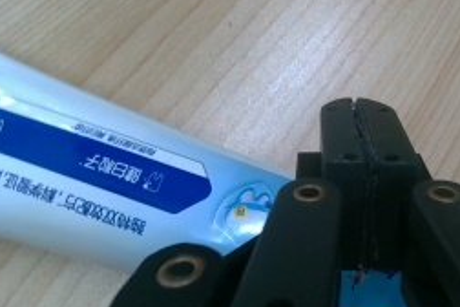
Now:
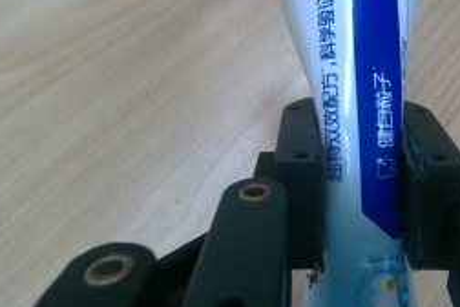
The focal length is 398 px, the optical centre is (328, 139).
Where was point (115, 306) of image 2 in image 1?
on the gripper
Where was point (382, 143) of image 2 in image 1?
moved
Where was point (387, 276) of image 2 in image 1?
moved
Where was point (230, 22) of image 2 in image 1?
out of view
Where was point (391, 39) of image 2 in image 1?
moved
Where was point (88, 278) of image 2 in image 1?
on the gripper
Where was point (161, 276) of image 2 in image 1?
on the gripper
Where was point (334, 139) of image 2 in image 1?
moved
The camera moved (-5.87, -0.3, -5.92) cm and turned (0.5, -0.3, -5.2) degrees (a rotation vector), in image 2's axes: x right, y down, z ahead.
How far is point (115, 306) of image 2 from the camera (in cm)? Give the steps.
In image 1: it moves with the camera, so can't triangulate
Estimated depth ≈ 5.3 cm
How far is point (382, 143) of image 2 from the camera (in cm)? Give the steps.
In image 1: it moved, so can't triangulate
Estimated depth ≈ 8.8 cm
